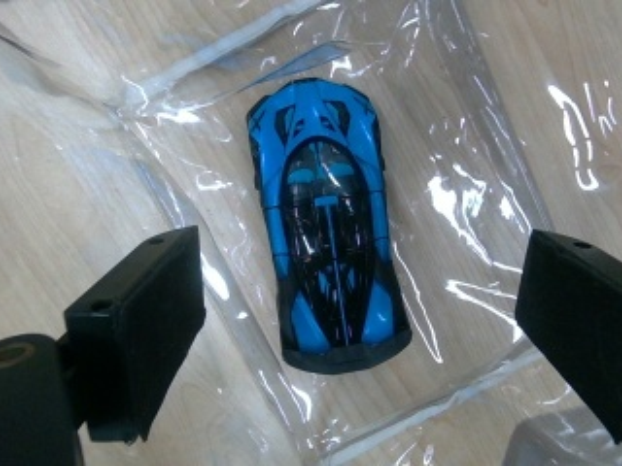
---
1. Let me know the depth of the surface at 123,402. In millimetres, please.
69 millimeters
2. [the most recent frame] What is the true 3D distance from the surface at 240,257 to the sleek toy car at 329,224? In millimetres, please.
60 millimeters
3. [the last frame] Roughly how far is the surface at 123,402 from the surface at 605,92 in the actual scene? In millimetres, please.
291 millimeters
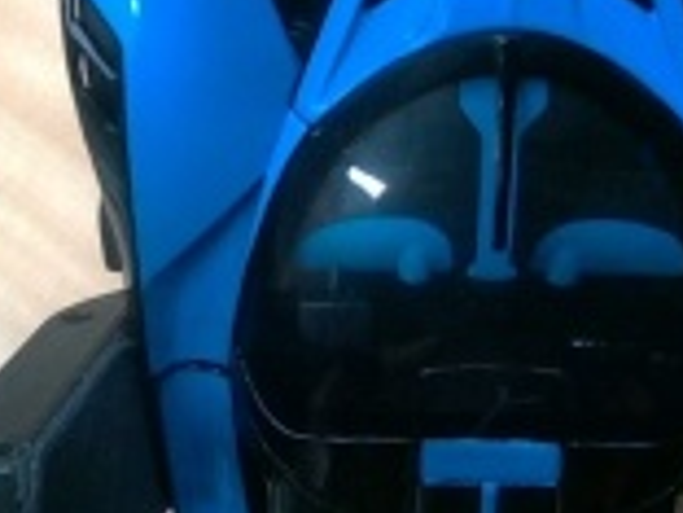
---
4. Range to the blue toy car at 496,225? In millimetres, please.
73 millimeters
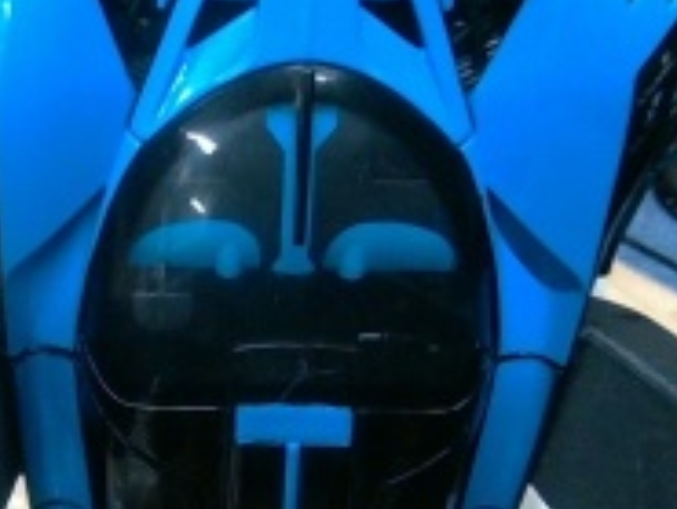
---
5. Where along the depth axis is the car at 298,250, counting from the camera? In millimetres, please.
75 millimeters
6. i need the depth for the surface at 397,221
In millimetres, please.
76 millimeters
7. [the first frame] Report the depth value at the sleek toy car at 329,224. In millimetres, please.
216 millimeters
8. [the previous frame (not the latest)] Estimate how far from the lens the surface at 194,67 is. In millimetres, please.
72 millimeters
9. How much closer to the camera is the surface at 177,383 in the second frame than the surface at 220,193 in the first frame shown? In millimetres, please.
155 millimeters
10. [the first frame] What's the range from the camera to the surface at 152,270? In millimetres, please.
77 millimeters
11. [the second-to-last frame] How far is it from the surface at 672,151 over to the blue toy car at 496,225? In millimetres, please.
14 millimeters
